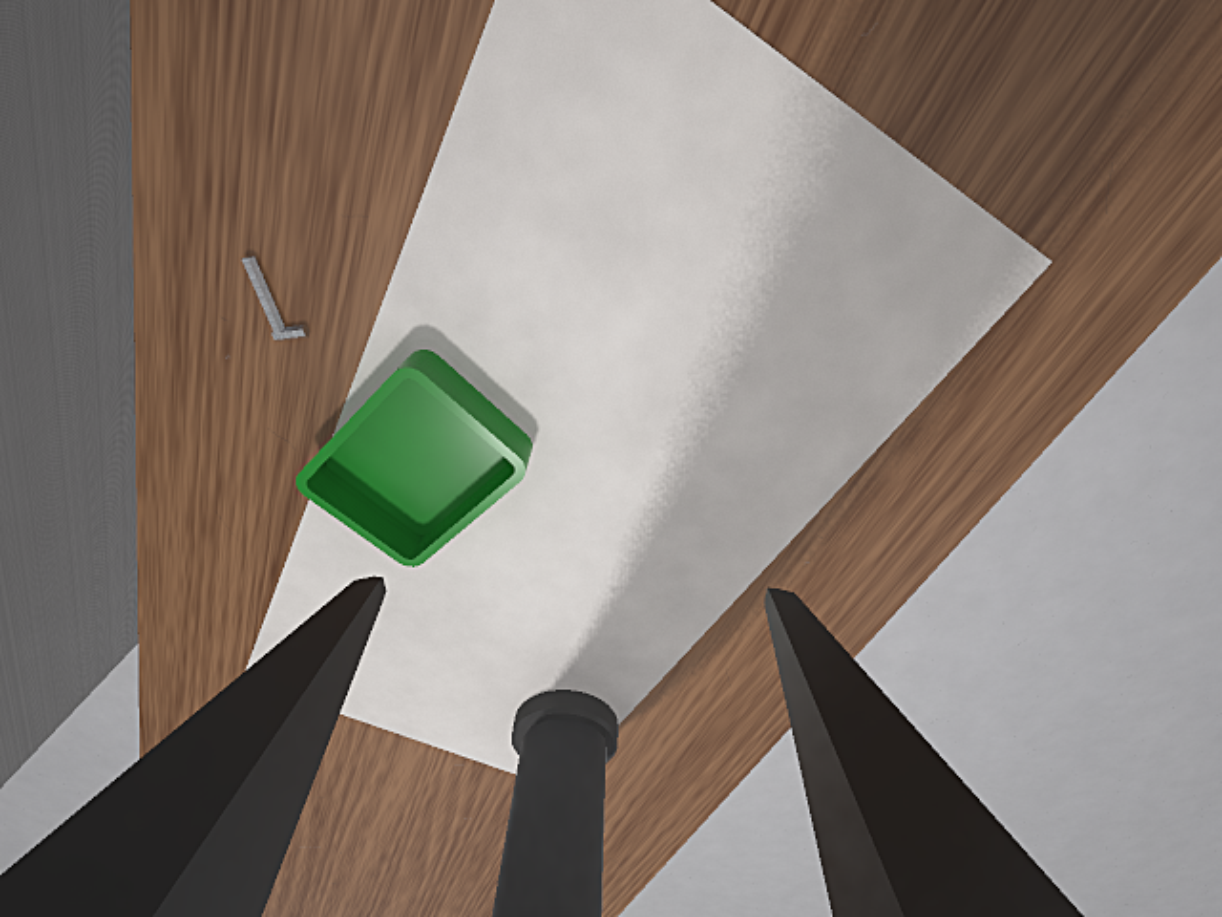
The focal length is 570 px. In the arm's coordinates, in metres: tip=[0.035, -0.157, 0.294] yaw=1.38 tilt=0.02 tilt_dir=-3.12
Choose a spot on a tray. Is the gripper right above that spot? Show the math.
Tray: at (417, 461)
Going straight down, the gripper lands at: (608, 276)
Offset right in the picture ≈ -0.118 m
Offset up in the picture ≈ -0.117 m
Picture right, in the arm's axes = (cos(yaw), sin(yaw)) = (cos(1.38), sin(1.38)) = (0.190, 0.982)
Picture up, in the arm's axes = (-sin(yaw), cos(yaw)) = (-0.982, 0.190)
Move = offset right × picture right + offset up × picture up = -0.118 × (0.190, 0.982) + (-0.117) × (-0.982, 0.190) = (0.092, -0.138) m
Goal = tip + move = (0.035, -0.157) + (0.092, -0.138) = (0.127, -0.295) m
Distance to move = √(0.092² + (-0.138)²) = 0.166 m
Lined up (within 0.02 m)? 0.166 ≥ 0.02, so no
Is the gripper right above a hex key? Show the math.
Hex key: at (272, 306)
Going straight down, the gripper lands at: (608, 276)
Offset right in the picture ≈ -0.184 m
Offset up in the picture ≈ -0.021 m
Picture right, in the arm's axes = (cos(yaw), sin(yaw)) = (cos(1.38), sin(1.38)) = (0.190, 0.982)
Picture up, in the arm's axes = (-sin(yaw), cos(yaw)) = (-0.982, 0.190)
Move = offset right × picture right + offset up × picture up = -0.184 × (0.190, 0.982) + (-0.021) × (-0.982, 0.190) = (-0.014, -0.185) m
Goal = tip + move = (0.035, -0.157) + (-0.014, -0.185) = (0.021, -0.342) m
Distance to move = √((-0.014)² + (-0.185)²) = 0.186 m
Lined up (within 0.02 m)? 0.186 ≥ 0.02, so no
